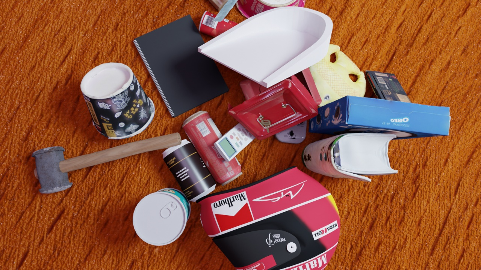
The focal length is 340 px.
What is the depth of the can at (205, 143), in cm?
77.7
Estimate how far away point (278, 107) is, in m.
0.683
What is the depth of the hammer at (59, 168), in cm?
73.9
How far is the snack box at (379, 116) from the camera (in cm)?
72.5
